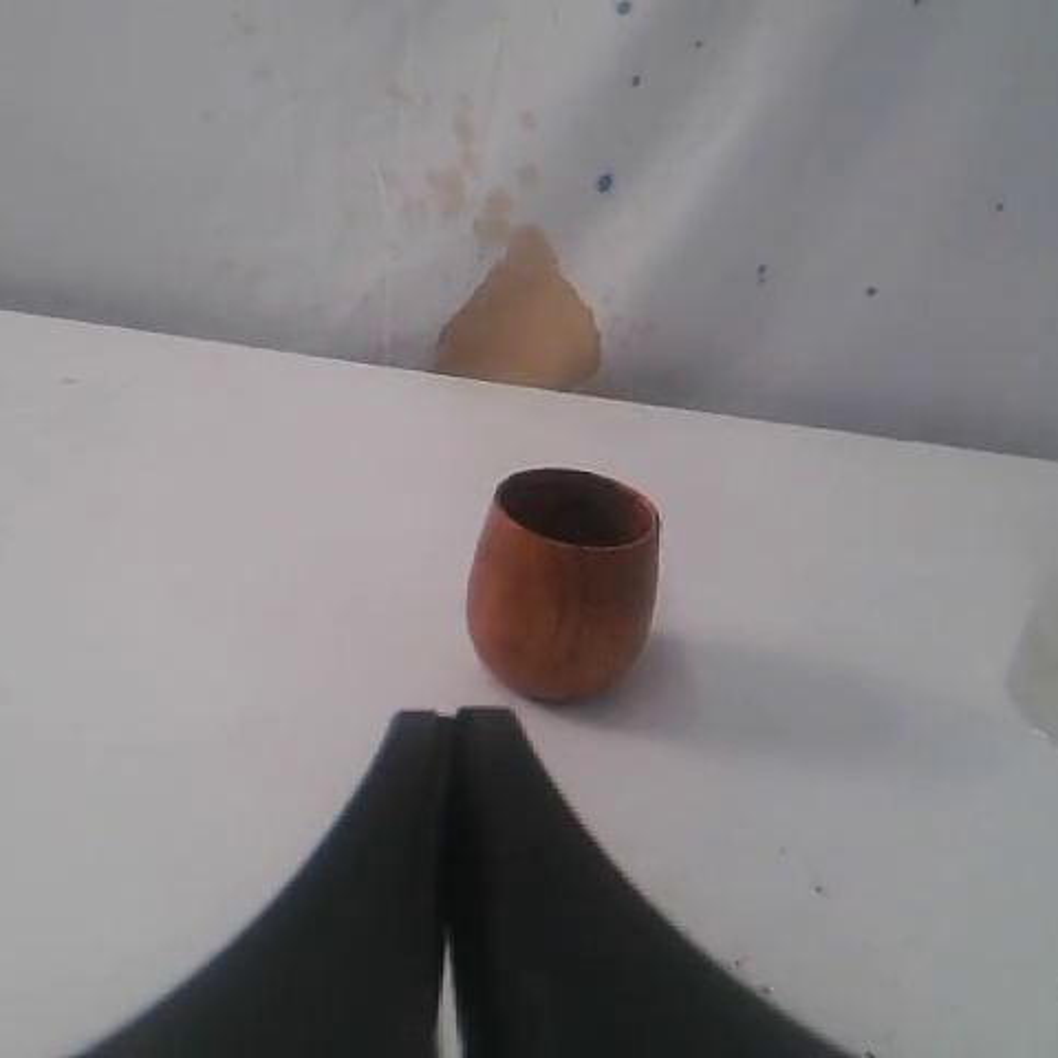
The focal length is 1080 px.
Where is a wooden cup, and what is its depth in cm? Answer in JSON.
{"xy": [563, 583], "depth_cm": 40.0}
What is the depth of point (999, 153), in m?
0.677
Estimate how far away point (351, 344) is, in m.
0.775
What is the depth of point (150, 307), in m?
0.776
